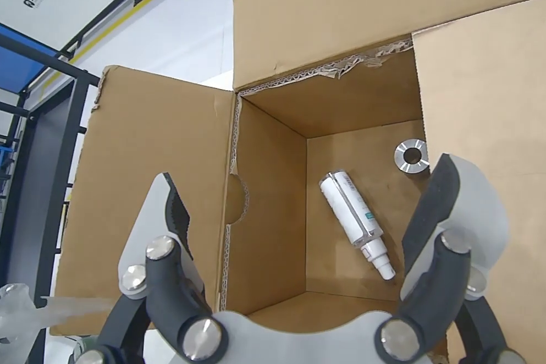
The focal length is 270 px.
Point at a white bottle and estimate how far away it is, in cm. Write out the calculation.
Position in the image: (354, 220)
Opposite edges: (329, 172), (391, 279)
Apparent size = √((391 − 329)² + (279 − 172)²) = 124 px
True size ≈ 13.7 cm
Depth = focal length × true size ÷ apparent size = 270 × 13.7 ÷ 124 = 29.8 cm
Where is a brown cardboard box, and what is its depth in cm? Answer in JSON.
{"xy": [520, 130], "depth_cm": 16.2}
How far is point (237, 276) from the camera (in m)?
0.271
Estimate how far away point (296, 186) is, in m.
0.380
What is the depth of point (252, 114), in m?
0.321
